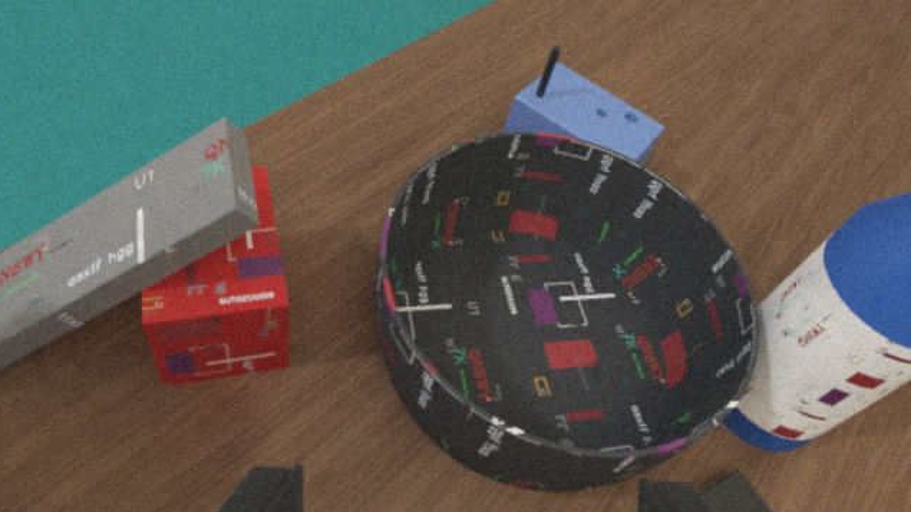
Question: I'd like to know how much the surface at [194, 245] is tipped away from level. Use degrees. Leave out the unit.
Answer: 90

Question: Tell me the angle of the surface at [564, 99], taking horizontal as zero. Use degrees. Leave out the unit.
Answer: 0

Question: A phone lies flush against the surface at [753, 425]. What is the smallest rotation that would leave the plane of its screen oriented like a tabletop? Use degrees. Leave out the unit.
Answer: 89

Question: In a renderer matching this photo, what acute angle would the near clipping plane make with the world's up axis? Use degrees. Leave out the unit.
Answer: 51

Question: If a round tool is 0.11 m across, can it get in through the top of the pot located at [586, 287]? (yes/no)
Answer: Yes.

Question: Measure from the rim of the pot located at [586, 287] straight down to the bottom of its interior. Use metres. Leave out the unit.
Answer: 0.06

